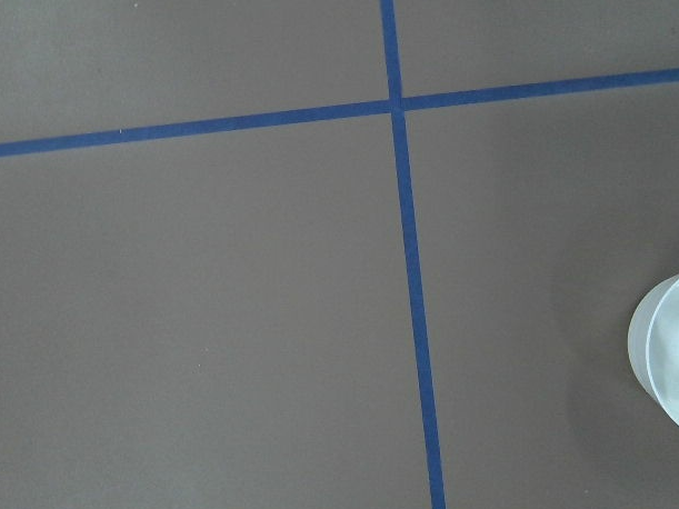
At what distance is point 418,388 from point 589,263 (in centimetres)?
15.7

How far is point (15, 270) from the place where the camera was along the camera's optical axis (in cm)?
39.7

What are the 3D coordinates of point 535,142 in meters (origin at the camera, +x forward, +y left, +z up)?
(0.389, -0.147, 0.084)

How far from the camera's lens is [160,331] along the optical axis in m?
0.39

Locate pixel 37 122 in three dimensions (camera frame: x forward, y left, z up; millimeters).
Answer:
(402, 237, 103)

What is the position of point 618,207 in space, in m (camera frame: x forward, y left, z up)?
(0.385, -0.207, 0.035)

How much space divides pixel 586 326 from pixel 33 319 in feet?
1.37

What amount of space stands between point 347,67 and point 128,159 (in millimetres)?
183

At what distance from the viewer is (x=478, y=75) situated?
393 mm

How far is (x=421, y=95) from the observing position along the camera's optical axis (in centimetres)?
39.4

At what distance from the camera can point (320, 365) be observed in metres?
0.39

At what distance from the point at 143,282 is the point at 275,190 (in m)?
0.12

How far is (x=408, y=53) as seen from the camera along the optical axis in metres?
0.40

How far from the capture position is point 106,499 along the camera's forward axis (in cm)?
38.7

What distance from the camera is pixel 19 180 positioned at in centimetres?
40.0

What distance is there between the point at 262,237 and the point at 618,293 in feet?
0.88

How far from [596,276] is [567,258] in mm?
25

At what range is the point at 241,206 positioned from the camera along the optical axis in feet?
1.29
